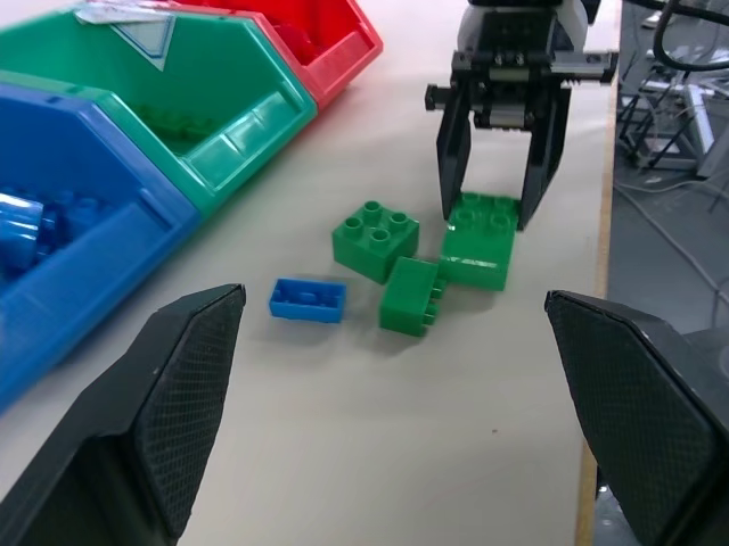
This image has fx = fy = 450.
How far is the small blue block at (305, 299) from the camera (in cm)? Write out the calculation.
Real size: about 3.4 cm
Opposite edges: (272, 297), (344, 303)
Size in pixels = sqrt((344 - 272)^2 + (303 - 297)^2) = 72 px
Distance from the camera = focal length * real size / size in pixels = 450 * 3.4 / 72 = 21.2 cm
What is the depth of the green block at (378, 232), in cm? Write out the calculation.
Real size: about 3.7 cm
Opposite edges: (358, 272), (391, 210)
Size in pixels = sqrt((391 - 358)^2 + (272 - 210)^2) = 70 px
Distance from the camera = focal length * real size / size in pixels = 450 * 3.7 / 70 = 23.8 cm
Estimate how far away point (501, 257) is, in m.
0.212
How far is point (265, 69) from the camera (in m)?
0.288
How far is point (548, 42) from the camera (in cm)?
20.3
